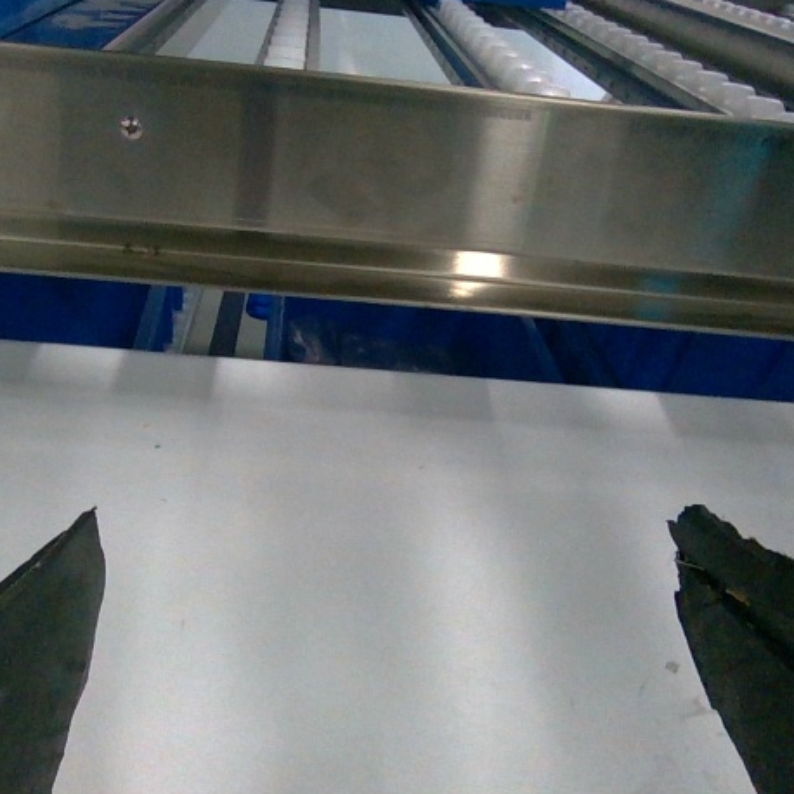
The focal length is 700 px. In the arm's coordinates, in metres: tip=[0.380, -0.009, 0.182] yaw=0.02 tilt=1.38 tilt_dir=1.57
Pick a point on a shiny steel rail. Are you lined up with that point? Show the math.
Shiny steel rail: pixel (181, 158)
Going straight down, the gripper lands: below the image
Error right in the image ≈ -0.061 m
Error up in the image ≈ 0.216 m
Image right, in the arm's axes = (cos(yaw), sin(yaw)) = (cos(0.02), sin(0.02)) = (1.000, 0.020)
Image up, in the arm's axes = (-sin(yaw), cos(yaw)) = (-0.020, 1.000)
Move = error right · image right + error up · image up = -0.061 · (1.000, 0.020) + 0.216 · (-0.020, 1.000) = (-0.065, 0.215) m
Target = tip + move = (0.380, -0.009) + (-0.065, 0.215) = (0.315, 0.206) m
Distance to move = √((-0.065)² + 0.215²) = 0.225 m
Lined up (within 0.02 m)? 0.225 ≥ 0.02, so no
